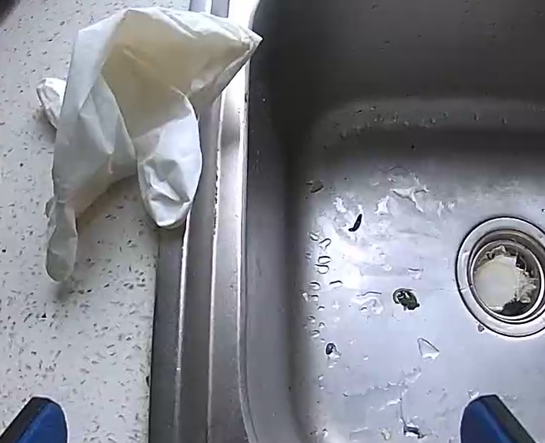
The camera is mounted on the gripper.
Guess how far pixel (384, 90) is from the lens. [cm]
Around 39.3 centimetres.
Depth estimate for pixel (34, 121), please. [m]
Around 0.225 metres.
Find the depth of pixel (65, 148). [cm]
Around 14.9 centimetres.
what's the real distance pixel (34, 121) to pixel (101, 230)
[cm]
Around 8.6 centimetres.
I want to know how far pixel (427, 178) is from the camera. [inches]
Around 15.6 inches.
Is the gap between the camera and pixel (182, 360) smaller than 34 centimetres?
Yep.
